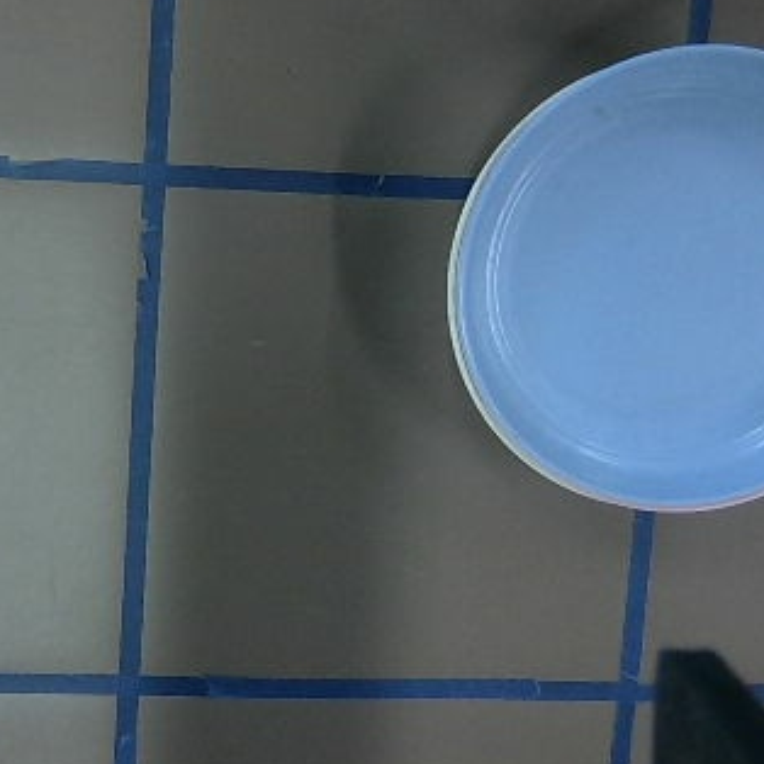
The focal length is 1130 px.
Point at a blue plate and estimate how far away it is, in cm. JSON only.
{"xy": [687, 271], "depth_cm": 51.7}
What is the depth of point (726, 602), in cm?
55.0
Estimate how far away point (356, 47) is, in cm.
50.6
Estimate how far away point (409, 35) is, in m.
0.507
